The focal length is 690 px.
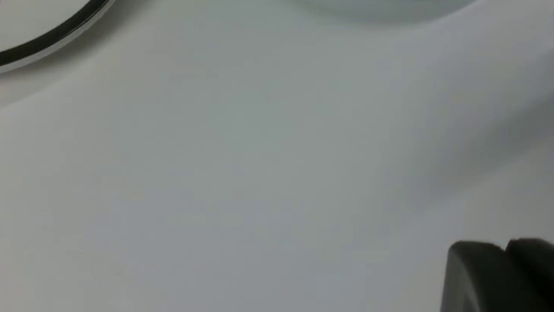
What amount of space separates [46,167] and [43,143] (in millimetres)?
13

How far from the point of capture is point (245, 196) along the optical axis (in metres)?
0.321

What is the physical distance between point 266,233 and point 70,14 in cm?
14.9

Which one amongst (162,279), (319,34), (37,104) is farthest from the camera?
(319,34)

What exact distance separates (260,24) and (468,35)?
109 millimetres

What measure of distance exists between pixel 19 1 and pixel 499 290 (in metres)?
0.311

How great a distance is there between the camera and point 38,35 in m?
0.320

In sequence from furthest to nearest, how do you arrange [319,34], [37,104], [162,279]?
[319,34], [37,104], [162,279]

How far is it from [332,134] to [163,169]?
0.083m

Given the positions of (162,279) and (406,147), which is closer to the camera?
(162,279)

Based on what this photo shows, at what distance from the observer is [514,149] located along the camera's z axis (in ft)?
1.122

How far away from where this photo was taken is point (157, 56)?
0.347 m

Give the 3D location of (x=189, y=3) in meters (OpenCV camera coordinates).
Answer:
(-0.046, -0.081, 0.362)

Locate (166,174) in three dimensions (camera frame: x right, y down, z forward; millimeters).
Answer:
(-52, 9, 321)

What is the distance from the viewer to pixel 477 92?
1.159 ft

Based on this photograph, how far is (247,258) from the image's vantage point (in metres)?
0.309

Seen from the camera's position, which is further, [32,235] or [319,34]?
[319,34]

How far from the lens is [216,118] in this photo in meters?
0.335

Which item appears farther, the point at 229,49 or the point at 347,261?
the point at 229,49

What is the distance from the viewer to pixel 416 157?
1.102 ft

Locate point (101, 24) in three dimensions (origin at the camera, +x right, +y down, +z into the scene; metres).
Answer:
(-0.092, -0.069, 0.352)

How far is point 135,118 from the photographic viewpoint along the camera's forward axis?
1.088 feet

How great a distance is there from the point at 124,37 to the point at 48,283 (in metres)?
0.130
